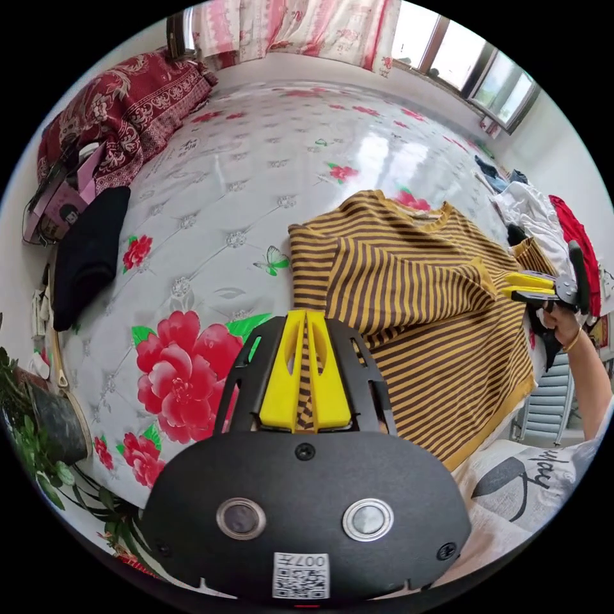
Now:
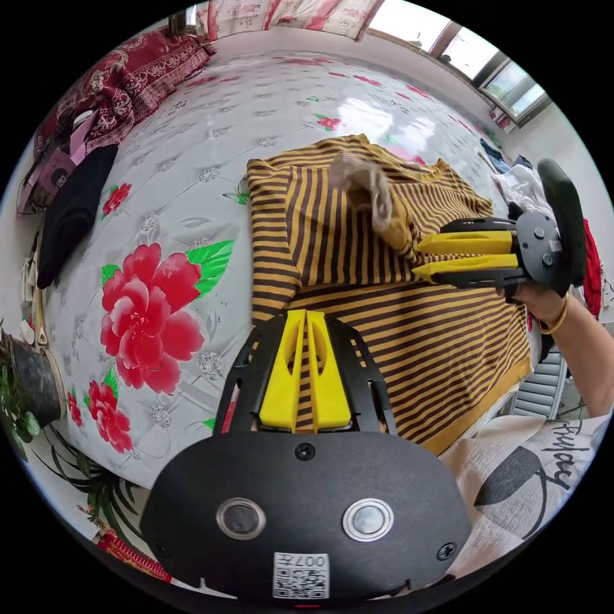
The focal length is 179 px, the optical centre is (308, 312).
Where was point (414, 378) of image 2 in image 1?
[427, 417]
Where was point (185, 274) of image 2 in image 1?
[228, 345]
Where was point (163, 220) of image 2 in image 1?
[196, 287]
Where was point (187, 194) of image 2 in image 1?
[216, 260]
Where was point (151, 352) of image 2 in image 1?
[199, 414]
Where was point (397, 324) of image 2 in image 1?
[413, 376]
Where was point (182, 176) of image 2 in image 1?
[207, 237]
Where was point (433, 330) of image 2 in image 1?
[443, 375]
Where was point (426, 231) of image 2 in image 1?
[436, 288]
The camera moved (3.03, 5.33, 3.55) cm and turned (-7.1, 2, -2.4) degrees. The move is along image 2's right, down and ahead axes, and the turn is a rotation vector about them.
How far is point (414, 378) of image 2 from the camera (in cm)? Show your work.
Match in image 1: (427, 417)
Lens distortion: too large to triangulate
Depth by eye: about 19.0 cm
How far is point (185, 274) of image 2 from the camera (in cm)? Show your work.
Match in image 1: (228, 345)
Lens distortion: too large to triangulate
Depth by eye: about 17.1 cm
